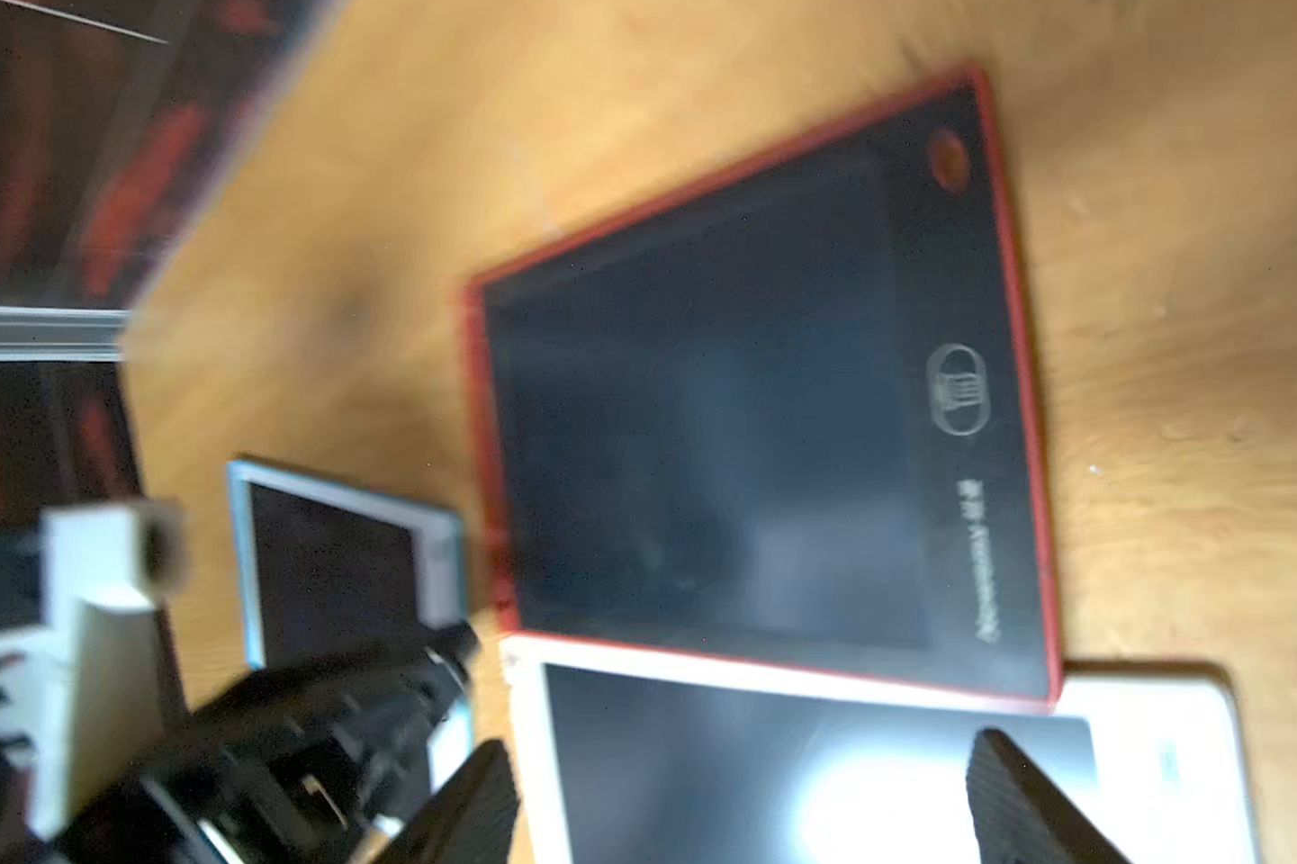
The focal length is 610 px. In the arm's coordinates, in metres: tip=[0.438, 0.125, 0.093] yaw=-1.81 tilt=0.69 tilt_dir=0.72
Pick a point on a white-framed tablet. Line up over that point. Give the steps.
White-framed tablet: pixel (754, 827)
Going straight down, the gripper lands at: (893, 604)
Offset right in the image ≈ -0.044 m
Offset up in the image ≈ -0.080 m
Image right, in the arm's axes = (cos(yaw), sin(yaw)) = (cos(-1.81), sin(-1.81)) = (-0.237, -0.972)
Image up, in the arm's axes = (-sin(yaw), cos(yaw)) = (0.972, -0.237)
Move = offset right × image right + offset up × image up = -0.044 × (-0.237, -0.972) + (-0.080) × (0.972, -0.237) = (-0.067, 0.062) m
Target = tip + move = (0.438, 0.125) + (-0.067, 0.062) = (0.371, 0.187) m
Length of the move = √((-0.067)² + 0.062²) = 0.091 m
Lined up to begin with (within 0.02 m)? 0.091 ≥ 0.02, so no
